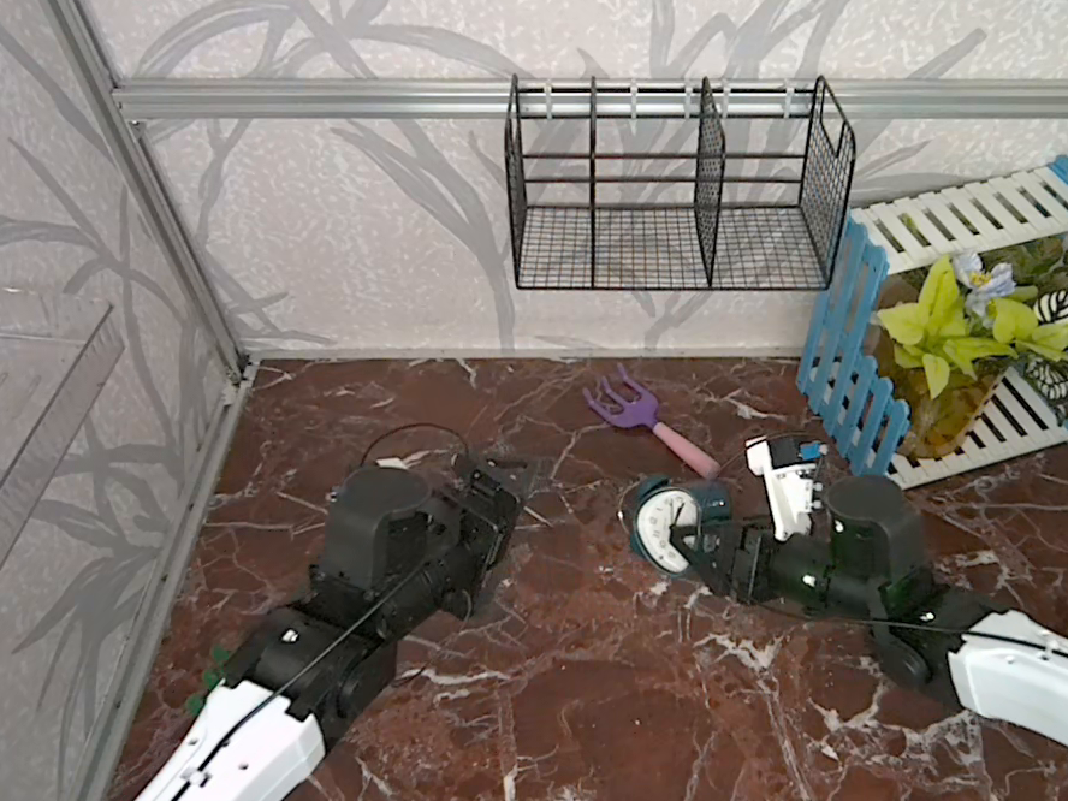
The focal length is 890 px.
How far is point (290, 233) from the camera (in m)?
1.115
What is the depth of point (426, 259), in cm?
115.1
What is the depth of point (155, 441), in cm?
108.9
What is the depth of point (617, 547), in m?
1.040
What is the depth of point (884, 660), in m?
0.652
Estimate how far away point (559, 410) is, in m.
1.176
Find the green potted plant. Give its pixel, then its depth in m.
(1049, 318), 0.899 m
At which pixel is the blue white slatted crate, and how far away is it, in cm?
(847, 368), 103.8 cm
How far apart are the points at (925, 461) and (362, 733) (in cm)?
72.4
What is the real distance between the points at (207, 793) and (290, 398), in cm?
78.6
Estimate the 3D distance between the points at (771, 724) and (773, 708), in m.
0.017
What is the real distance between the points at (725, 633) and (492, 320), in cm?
54.2
